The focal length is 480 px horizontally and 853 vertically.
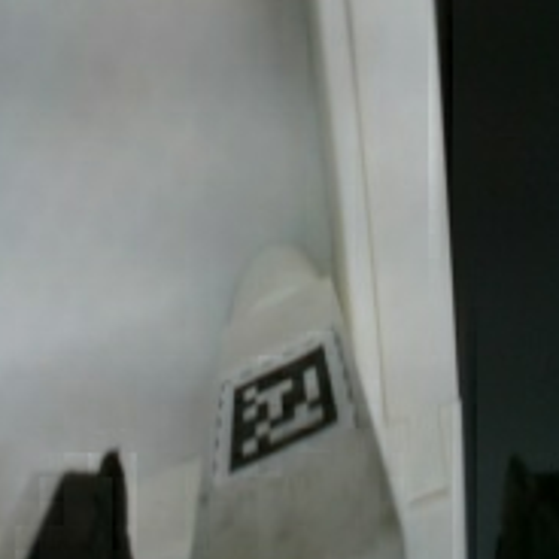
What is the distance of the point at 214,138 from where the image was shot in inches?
5.64

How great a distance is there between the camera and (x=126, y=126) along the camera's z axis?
141 millimetres

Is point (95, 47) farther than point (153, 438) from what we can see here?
No

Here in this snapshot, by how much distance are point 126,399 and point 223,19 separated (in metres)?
0.074

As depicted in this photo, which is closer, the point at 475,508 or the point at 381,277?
the point at 381,277

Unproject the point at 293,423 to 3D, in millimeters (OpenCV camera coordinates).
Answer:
(3, 15, 91)

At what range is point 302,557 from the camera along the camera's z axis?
7.3cm

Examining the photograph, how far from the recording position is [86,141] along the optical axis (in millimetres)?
141

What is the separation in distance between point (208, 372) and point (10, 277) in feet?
0.201

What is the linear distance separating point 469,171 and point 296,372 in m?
0.082

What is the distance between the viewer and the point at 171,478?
0.158m

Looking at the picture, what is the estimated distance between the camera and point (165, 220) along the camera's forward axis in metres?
0.147

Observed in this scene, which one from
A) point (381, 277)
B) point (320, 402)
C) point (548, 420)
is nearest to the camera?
point (320, 402)

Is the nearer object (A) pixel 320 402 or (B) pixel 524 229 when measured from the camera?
(A) pixel 320 402

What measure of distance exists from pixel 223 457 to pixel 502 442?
0.396 feet

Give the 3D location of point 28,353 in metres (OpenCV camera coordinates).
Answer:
(-0.078, 0.013, 0.151)

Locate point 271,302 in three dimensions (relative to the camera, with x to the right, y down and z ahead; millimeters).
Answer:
(-2, 3, 127)

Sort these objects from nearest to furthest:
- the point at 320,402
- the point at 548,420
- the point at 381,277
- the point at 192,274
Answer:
the point at 320,402, the point at 381,277, the point at 192,274, the point at 548,420

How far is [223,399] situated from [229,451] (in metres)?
0.012

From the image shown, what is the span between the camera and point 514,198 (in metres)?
0.155

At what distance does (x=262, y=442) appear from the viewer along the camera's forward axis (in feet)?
0.296

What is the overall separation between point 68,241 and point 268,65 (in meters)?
0.067

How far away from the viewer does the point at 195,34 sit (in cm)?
13.8
